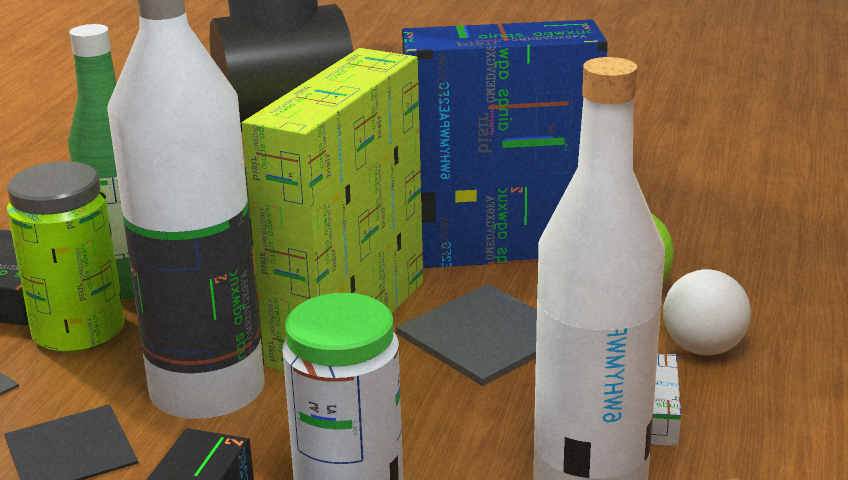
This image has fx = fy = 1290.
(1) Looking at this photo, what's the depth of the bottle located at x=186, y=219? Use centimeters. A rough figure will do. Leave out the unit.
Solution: 87
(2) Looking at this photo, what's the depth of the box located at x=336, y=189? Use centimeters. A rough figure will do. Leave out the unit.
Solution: 94
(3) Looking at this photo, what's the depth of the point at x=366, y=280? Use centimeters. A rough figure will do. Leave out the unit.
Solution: 102
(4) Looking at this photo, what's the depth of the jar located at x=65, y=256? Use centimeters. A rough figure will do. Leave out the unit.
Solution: 99
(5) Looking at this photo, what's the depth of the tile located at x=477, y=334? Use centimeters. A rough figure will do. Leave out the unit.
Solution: 103
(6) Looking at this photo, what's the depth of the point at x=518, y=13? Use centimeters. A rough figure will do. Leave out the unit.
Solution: 178
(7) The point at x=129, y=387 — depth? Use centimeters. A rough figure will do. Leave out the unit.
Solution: 99
